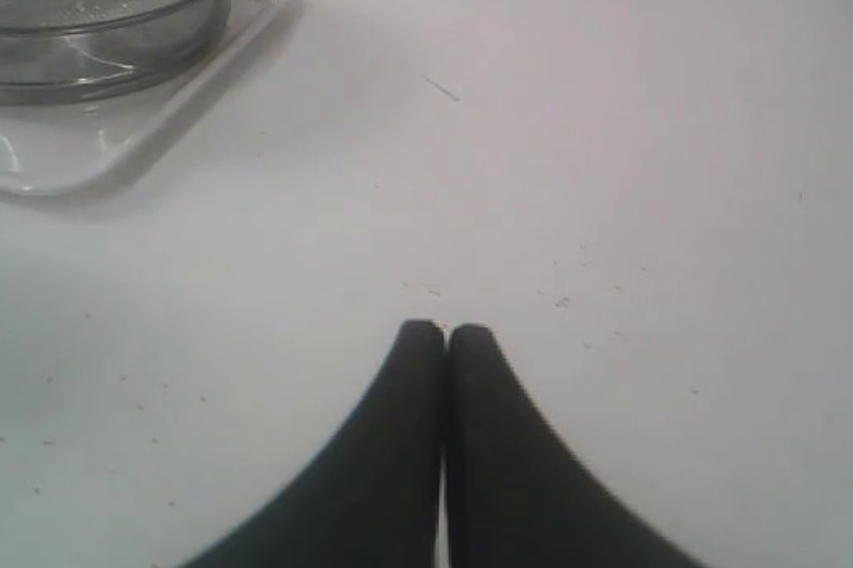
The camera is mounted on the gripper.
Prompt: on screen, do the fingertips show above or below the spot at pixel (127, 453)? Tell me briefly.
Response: In the image, the fingertips are above the spot at pixel (127, 453).

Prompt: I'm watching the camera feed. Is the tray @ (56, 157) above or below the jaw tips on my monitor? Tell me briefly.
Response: The tray @ (56, 157) appears above the jaw tips in the image.

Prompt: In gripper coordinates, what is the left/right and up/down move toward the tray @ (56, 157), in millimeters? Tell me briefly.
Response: Shift 190 millimeters to the left and 65 millimeters down.

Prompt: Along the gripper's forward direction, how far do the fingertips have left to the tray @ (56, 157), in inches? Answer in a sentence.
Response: For the fingertips to be even with the tray @ (56, 157), the arm must advance 11.1 inches.

